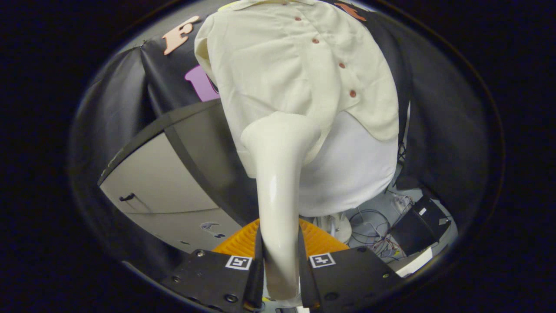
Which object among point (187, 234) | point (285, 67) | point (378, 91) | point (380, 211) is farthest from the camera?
point (380, 211)

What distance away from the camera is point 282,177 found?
11.3 centimetres

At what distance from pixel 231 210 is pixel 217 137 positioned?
13.7 centimetres

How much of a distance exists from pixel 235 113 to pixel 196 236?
1.156 ft

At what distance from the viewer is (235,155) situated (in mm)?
273

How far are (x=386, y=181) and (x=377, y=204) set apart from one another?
0.85 m

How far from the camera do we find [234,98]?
21.0 centimetres

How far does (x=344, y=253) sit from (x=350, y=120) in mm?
268

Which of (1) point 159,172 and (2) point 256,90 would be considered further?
(2) point 256,90

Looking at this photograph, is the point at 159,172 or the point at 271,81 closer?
the point at 159,172

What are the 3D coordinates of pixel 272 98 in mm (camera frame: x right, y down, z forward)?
(-15, -126, 220)

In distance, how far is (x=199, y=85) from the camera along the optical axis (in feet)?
1.57

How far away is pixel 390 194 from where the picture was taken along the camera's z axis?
3.118 ft

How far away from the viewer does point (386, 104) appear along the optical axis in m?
0.23

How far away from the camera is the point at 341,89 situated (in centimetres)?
21.7

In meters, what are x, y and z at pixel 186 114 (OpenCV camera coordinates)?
(-0.117, -0.069, 0.139)

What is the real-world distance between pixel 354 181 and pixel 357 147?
10.1cm

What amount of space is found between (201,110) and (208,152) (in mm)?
75

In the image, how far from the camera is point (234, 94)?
0.21 m

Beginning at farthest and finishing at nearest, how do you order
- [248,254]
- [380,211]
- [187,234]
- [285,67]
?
[380,211], [187,234], [285,67], [248,254]

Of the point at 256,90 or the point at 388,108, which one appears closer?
the point at 256,90

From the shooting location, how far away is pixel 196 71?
419 mm

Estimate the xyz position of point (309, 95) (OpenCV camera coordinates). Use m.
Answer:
(0.049, -0.136, 0.223)
